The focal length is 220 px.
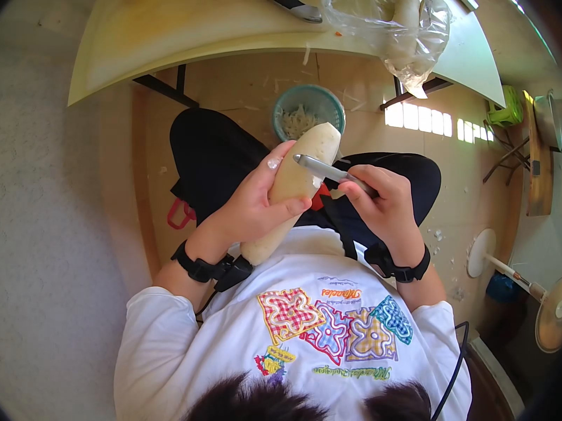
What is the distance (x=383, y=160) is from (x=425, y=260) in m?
0.417

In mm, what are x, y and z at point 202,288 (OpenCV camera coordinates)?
(-119, 120, 300)

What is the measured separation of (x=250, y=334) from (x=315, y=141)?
21.0 cm

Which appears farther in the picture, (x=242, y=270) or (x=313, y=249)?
(x=313, y=249)

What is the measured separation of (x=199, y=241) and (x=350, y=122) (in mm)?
949

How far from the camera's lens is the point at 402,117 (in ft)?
3.076

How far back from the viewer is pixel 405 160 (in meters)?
0.544

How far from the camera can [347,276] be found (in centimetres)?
29.8

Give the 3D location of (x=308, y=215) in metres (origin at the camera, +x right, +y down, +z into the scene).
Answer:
(0.057, 0.011, 0.442)

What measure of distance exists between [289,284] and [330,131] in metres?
0.197

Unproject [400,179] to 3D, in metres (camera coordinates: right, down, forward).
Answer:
(0.143, -0.036, 0.227)

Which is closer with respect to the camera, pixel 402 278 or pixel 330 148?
pixel 330 148

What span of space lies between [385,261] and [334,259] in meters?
0.087

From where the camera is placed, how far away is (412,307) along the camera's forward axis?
11.22 inches

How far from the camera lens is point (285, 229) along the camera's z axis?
0.910ft

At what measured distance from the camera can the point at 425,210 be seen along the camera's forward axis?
49.3 cm

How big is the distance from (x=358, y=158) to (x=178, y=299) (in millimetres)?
723

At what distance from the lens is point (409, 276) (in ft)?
0.890

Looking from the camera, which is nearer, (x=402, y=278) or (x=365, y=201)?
(x=365, y=201)

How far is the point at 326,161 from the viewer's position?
0.225m

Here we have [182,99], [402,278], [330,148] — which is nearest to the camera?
[330,148]

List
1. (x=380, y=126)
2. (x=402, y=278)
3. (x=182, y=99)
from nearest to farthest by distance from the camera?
1. (x=402, y=278)
2. (x=182, y=99)
3. (x=380, y=126)

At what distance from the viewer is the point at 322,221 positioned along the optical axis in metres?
0.418
